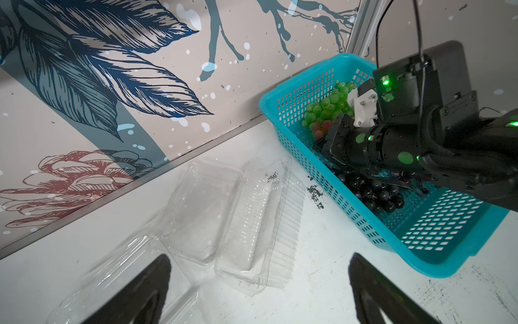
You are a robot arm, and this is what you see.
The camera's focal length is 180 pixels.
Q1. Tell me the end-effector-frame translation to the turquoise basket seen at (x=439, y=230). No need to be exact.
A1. right: 0.25 m, down: 0.11 m and forward: 0.12 m

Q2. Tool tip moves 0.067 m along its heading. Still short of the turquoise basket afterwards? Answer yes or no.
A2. yes

